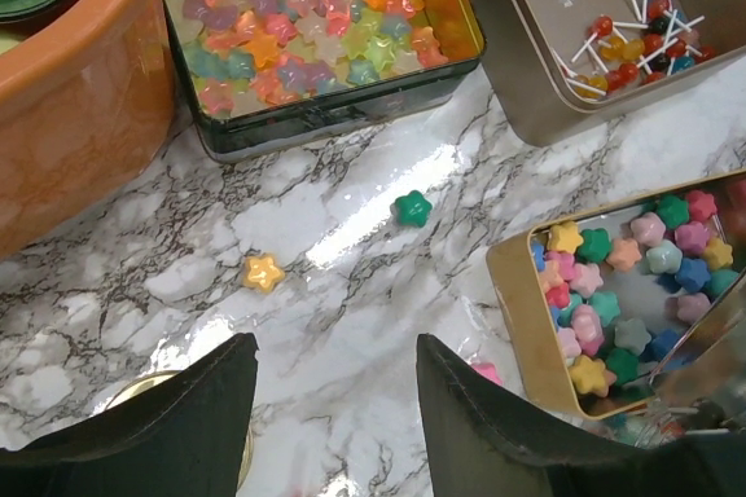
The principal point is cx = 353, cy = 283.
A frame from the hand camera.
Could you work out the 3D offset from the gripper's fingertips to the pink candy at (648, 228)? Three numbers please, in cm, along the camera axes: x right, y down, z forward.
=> 20.6, -5.6, 19.2
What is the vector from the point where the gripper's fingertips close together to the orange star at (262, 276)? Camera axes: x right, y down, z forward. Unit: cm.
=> -4.5, -2.3, 13.8
